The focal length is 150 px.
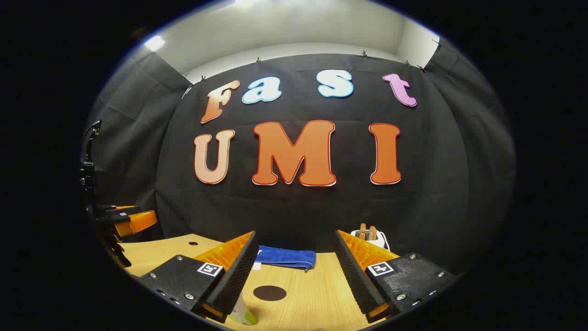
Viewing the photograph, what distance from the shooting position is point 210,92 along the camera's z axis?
0.778 m

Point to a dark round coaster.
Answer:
(269, 293)

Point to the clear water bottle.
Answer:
(243, 315)

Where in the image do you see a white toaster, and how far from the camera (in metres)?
[370, 235], 0.408 metres

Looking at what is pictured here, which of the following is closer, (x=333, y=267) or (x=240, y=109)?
(x=333, y=267)

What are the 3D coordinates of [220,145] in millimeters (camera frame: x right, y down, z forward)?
(-371, -135, 659)

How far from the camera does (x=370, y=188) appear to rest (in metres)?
0.530

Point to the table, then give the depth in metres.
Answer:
(193, 243), 0.513 metres

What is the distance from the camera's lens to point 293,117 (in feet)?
2.074

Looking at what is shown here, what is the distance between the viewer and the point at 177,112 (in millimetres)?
793

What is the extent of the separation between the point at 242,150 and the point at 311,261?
1.975ft

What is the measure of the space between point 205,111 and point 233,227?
79.3 centimetres

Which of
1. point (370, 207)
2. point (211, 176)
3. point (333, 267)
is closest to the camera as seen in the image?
point (333, 267)

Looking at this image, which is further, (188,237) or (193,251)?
(188,237)

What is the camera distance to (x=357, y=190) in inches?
21.22

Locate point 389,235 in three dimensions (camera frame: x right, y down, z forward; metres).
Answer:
(0.419, 0.333, 0.490)

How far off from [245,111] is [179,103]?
0.756m

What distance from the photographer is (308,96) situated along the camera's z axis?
0.644 meters

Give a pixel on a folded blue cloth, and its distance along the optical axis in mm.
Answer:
(285, 257), 485 mm

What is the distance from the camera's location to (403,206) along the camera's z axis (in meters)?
0.493

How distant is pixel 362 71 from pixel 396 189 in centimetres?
75.4

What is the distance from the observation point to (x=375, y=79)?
0.589 metres
